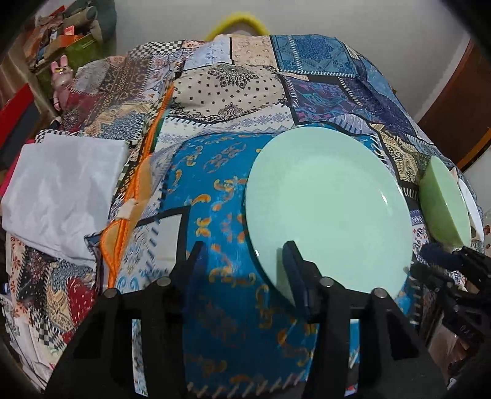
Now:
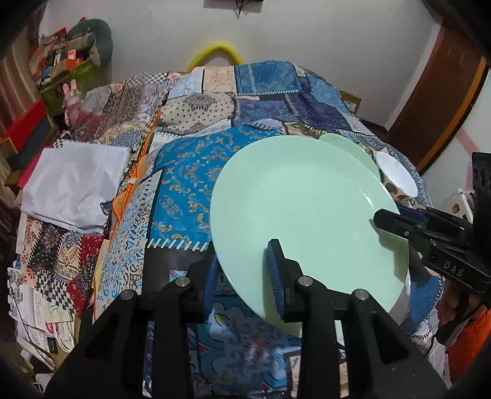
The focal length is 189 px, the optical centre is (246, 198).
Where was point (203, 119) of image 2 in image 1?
[239, 101]
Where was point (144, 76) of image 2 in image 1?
[152, 46]
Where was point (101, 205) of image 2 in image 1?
[86, 239]
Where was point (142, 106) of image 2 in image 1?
[148, 81]
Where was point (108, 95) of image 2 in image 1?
[105, 70]
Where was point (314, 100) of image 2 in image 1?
[374, 90]
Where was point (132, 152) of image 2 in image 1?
[131, 147]
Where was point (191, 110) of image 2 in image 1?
[219, 86]
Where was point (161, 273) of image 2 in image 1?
out of view
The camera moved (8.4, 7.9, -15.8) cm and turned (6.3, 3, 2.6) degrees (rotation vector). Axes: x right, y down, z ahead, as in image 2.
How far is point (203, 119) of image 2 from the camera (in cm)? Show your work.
In image 1: (239, 101)
Lens distortion: too large to triangulate
Estimated depth ≈ 51.1 cm
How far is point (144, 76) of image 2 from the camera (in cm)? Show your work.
In image 1: (152, 46)
Lens distortion: too large to triangulate
Estimated depth ≈ 67.4 cm
